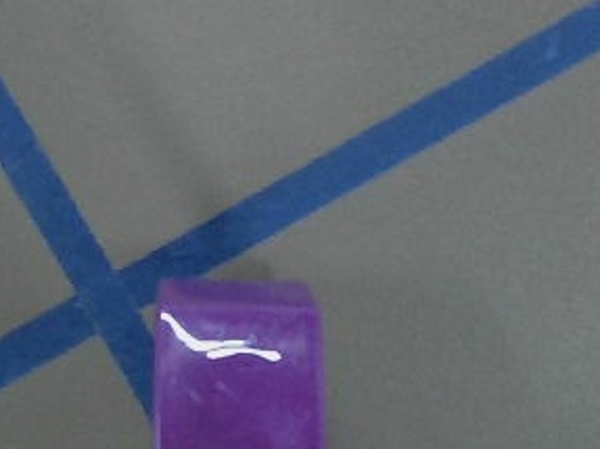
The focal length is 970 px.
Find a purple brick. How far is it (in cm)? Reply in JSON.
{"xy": [237, 379], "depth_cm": 17.8}
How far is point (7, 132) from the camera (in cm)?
21.1
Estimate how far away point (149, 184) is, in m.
0.21
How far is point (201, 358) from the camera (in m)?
0.18
